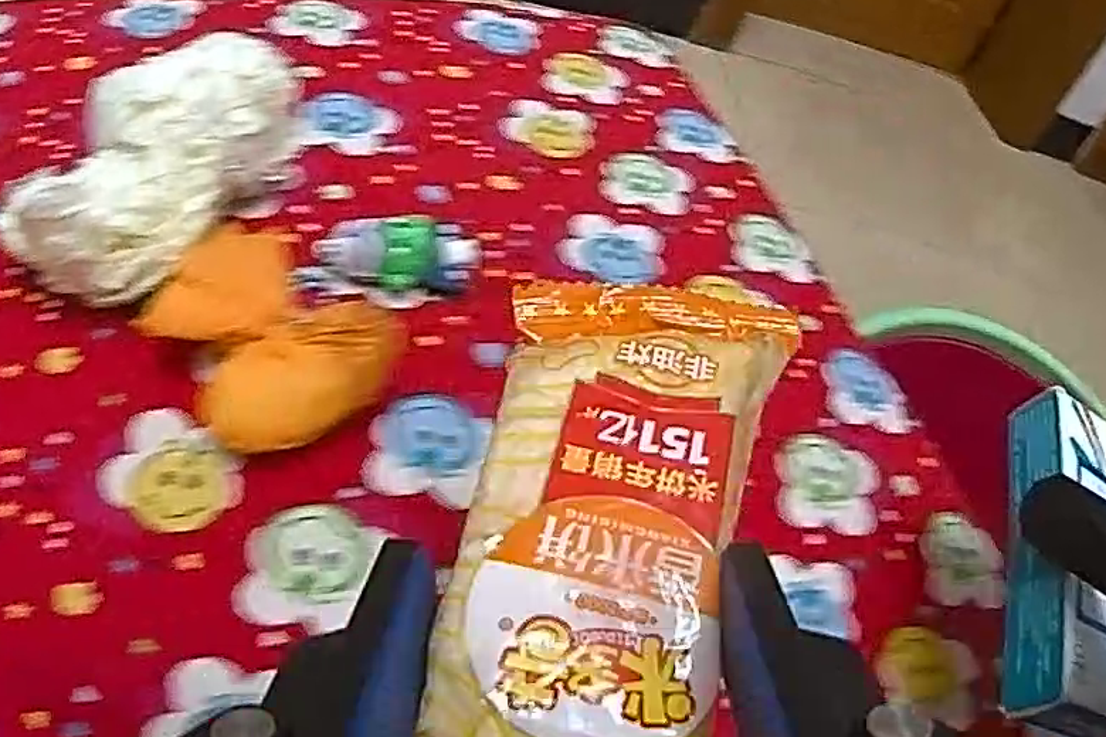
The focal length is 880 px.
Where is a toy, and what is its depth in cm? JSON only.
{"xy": [377, 251], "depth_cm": 26.2}
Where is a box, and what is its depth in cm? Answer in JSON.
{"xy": [1086, 673], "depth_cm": 16.7}
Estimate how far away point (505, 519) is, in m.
0.117
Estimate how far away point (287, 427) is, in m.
0.210
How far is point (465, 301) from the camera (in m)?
0.279
